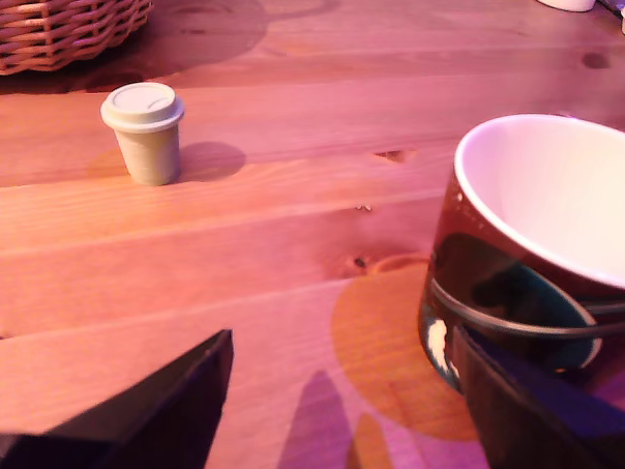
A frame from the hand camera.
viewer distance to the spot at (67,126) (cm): 27.3
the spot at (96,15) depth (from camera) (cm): 29.1
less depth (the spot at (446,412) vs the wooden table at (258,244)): spot at (446,412)
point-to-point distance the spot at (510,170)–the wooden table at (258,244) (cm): 11.2
